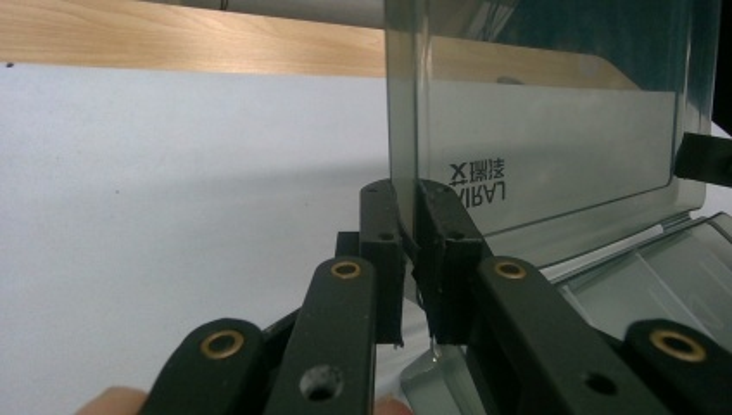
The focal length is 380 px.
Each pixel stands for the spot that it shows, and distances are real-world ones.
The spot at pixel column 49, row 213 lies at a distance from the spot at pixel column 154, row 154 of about 4.1 cm.
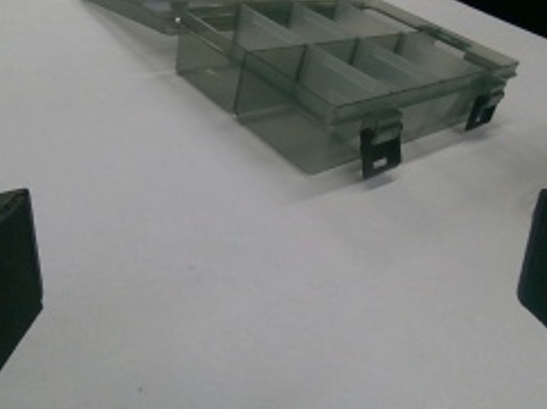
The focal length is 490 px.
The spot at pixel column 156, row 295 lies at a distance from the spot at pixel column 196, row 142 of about 10.5 cm.
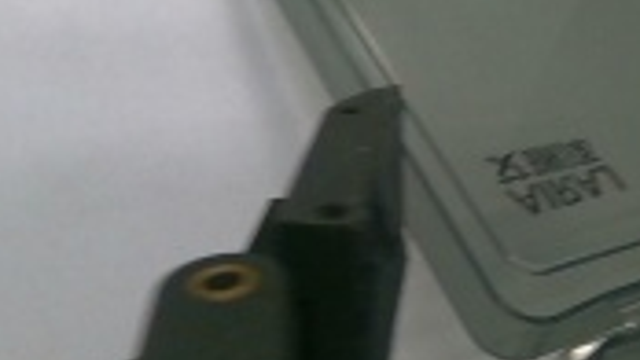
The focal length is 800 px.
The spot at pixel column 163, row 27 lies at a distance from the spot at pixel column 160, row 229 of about 4.9 cm.
